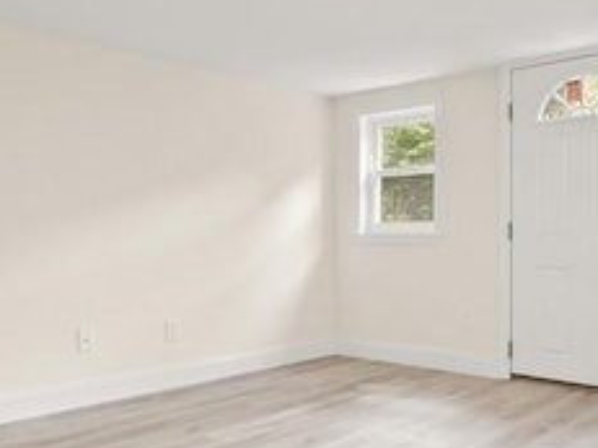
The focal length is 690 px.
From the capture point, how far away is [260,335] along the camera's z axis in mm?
5348

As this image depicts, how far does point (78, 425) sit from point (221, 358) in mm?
1370

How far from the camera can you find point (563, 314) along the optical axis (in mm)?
4483

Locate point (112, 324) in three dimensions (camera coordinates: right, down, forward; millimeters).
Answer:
(-1151, 653, 4492)

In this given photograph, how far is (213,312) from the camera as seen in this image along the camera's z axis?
505 cm

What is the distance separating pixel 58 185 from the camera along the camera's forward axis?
428 cm

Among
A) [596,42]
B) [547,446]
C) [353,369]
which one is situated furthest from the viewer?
[353,369]

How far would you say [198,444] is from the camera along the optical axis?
3.42m

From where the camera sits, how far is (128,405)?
4296mm

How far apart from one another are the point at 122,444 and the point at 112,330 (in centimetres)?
113

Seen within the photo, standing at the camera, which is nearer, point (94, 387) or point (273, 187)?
point (94, 387)

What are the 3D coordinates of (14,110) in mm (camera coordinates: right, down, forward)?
(-1564, -618, 4130)

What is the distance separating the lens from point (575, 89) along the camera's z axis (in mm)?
4514

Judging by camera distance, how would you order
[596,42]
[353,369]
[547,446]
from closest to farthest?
[547,446] < [596,42] < [353,369]

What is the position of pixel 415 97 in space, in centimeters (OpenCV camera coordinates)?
(93, -97, 542)

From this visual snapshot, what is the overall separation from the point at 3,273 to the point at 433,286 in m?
2.94

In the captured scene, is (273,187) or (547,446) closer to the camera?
(547,446)

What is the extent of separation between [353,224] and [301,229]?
1.50ft

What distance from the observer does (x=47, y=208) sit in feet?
13.9

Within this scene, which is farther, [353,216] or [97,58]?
[353,216]

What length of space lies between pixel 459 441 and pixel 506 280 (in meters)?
1.77

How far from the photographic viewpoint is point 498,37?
4177 millimetres

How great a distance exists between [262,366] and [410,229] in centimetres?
159
